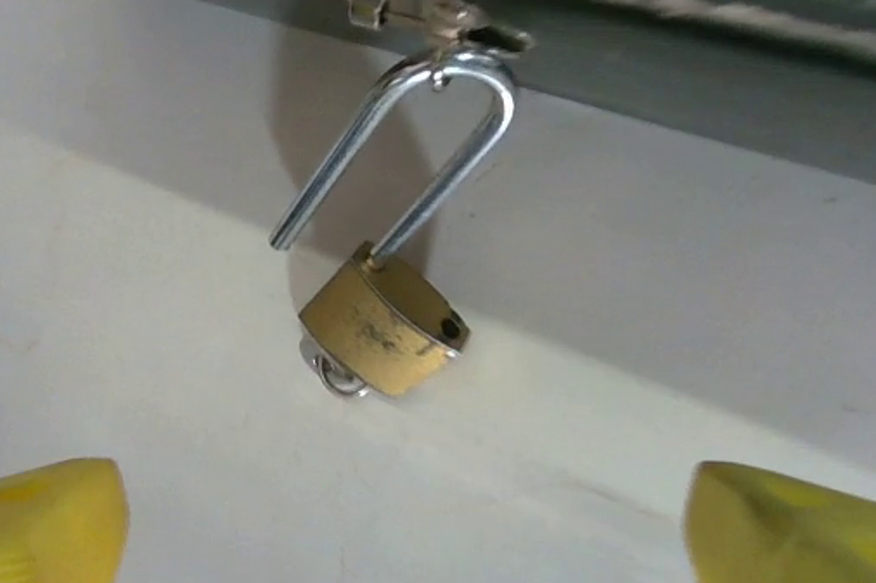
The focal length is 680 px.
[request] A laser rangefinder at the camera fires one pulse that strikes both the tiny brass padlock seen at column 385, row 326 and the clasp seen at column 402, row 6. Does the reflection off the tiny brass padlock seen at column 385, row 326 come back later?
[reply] yes
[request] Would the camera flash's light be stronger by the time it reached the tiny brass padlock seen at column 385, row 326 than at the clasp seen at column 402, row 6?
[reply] no
